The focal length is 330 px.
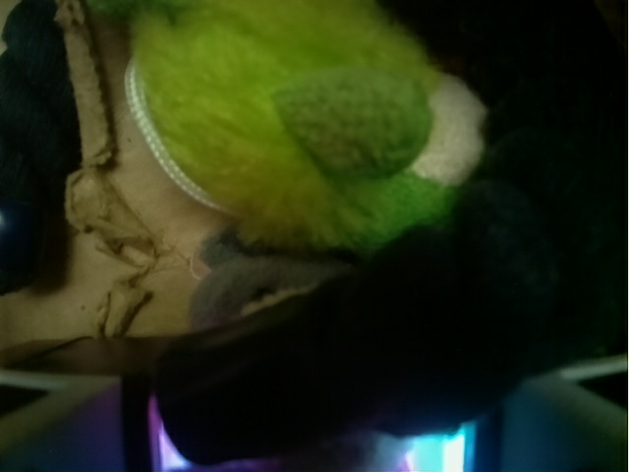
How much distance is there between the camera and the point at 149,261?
0.151 feet

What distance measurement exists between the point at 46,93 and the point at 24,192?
0.49 inches

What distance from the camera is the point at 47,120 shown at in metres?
0.037

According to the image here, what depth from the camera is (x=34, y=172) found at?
0.038 m

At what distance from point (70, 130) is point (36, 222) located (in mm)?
13

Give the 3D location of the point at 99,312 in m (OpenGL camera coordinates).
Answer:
(-0.028, -0.010, -0.045)

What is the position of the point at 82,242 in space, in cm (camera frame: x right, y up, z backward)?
(-3.1, 0.0, -4.4)

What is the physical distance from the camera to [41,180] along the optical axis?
0.039 m

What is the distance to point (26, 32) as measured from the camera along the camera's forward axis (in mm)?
34

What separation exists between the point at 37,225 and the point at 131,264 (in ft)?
0.041

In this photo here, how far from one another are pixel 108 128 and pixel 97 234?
0.014m

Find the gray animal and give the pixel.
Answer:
[231,285]

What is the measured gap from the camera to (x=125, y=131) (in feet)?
0.142

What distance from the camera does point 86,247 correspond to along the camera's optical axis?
4.4 cm

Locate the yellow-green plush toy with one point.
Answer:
[296,129]

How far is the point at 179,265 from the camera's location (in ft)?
0.154
